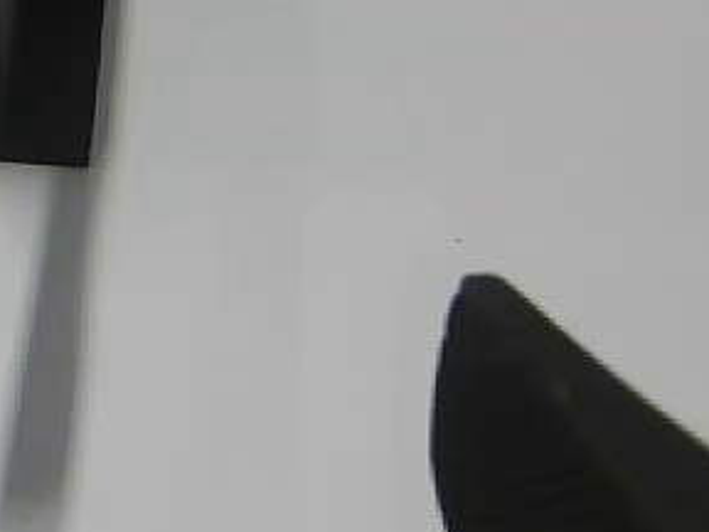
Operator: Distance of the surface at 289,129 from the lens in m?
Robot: That's 0.431 m.
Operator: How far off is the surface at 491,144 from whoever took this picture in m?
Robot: About 0.446 m from the camera.
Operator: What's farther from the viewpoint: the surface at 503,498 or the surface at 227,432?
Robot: The surface at 227,432 sits farther back.
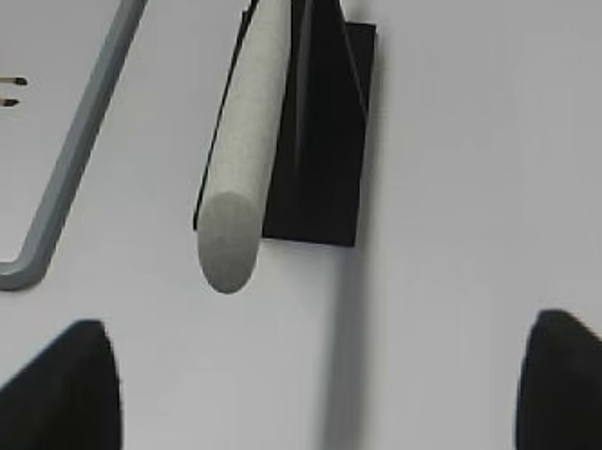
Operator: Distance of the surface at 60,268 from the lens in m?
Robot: That's 0.407 m.
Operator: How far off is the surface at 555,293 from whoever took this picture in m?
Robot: About 0.404 m from the camera.
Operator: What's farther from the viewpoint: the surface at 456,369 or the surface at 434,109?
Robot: The surface at 434,109 sits farther back.
